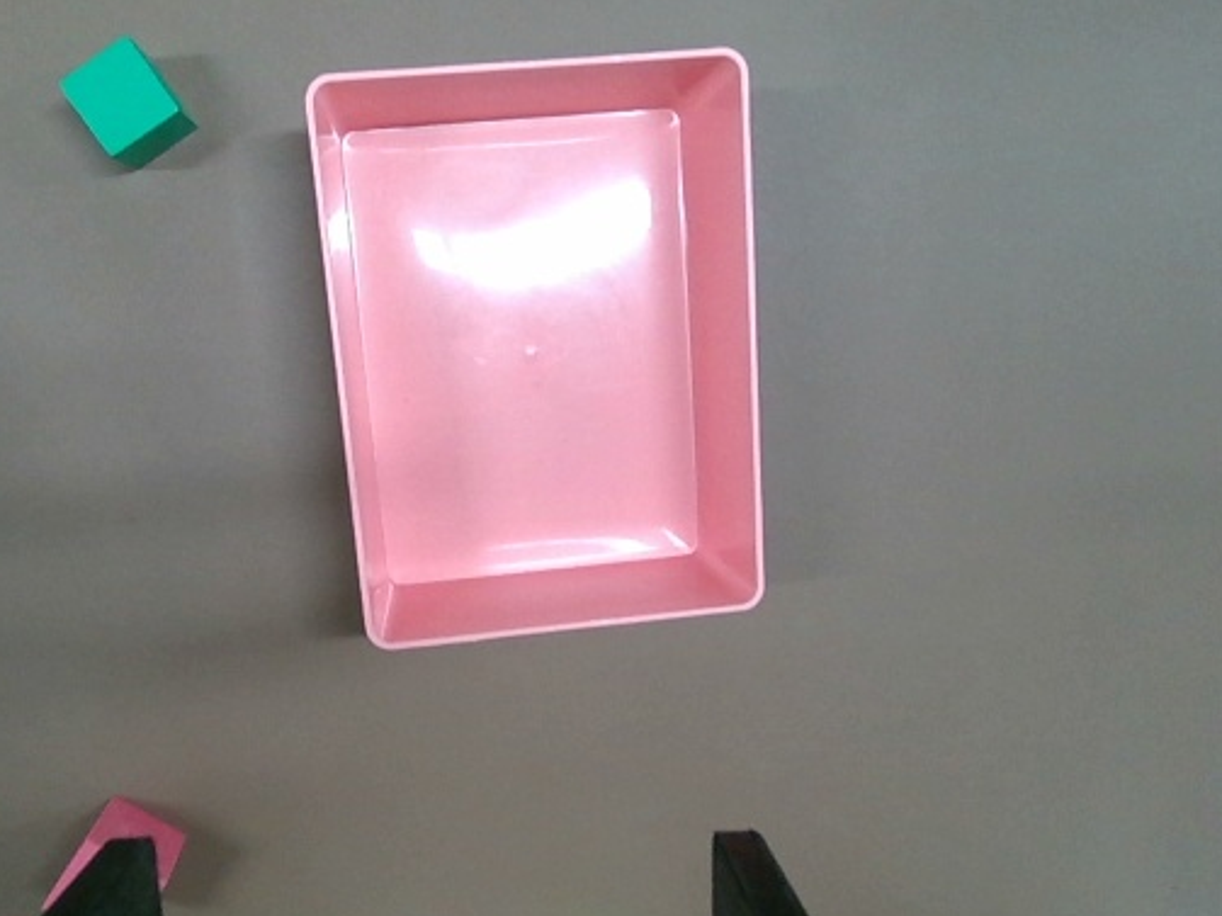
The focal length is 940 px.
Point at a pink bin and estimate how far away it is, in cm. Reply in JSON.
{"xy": [737, 334], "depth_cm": 56.2}
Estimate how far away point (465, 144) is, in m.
0.598
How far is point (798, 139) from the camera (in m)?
0.614
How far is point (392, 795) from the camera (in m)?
0.683
